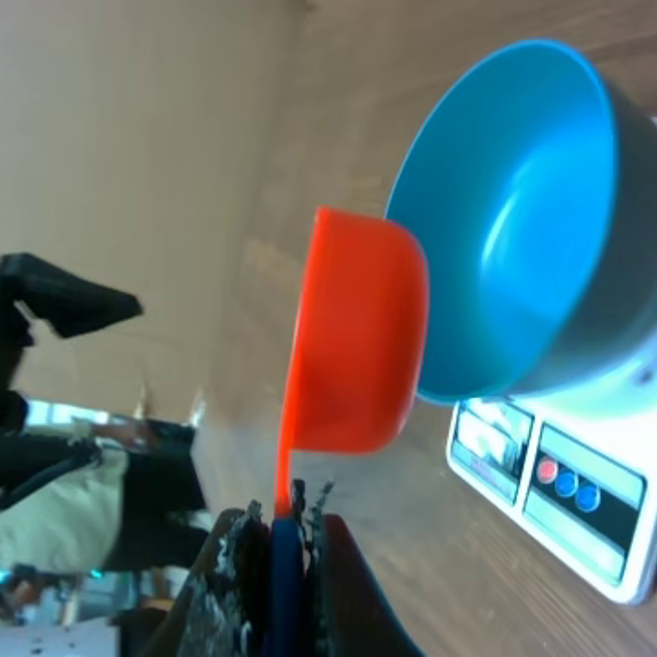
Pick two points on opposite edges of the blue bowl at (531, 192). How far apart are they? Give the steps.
Physical size ≈ 15.5 cm
Edges: (501, 52), (564, 382)
Apparent size = √((564 − 501)² + (382 − 52)²) = 336 px
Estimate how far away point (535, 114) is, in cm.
30.3
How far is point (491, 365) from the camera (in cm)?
31.6
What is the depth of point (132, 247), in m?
1.008
